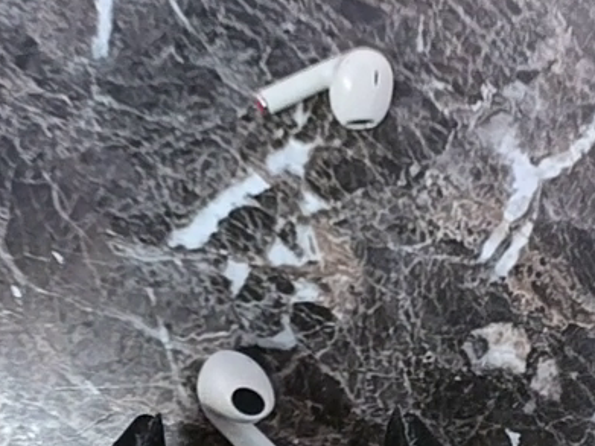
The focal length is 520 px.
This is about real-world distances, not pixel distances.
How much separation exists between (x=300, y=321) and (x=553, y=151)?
76 millimetres

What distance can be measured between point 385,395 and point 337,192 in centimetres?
4.7

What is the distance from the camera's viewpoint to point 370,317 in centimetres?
11.5

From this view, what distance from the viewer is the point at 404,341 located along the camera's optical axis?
0.373 ft

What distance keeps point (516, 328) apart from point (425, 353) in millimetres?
23

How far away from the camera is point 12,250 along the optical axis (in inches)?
4.54

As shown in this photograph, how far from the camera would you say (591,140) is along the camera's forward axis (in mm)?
123

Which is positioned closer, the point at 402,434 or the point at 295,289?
the point at 402,434

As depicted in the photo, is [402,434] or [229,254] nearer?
[402,434]

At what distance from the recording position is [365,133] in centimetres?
12.2

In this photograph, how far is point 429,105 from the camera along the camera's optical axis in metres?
0.124

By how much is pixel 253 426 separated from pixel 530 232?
0.257 feet

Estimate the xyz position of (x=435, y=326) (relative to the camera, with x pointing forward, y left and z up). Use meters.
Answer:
(0.114, -0.031, -0.024)

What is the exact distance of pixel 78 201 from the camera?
0.387ft

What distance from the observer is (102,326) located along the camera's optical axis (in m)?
0.113

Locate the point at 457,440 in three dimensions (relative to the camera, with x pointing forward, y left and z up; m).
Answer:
(0.110, -0.037, -0.050)

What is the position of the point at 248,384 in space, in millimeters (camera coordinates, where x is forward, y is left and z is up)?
(98, 9, -31)

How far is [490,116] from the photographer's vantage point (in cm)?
12.3

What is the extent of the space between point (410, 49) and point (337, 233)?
0.051 meters

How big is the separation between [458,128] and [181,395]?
90mm
